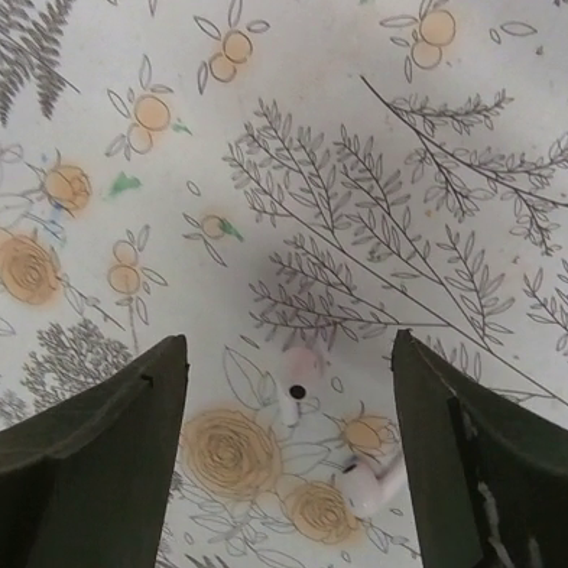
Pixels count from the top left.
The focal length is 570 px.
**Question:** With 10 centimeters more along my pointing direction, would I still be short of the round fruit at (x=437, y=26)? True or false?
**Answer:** false

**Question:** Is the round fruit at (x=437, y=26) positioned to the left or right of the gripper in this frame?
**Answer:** For the round fruit at (x=437, y=26), it's right.

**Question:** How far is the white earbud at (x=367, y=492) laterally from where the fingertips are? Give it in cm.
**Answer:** 2.6 centimeters to the right, approximately.

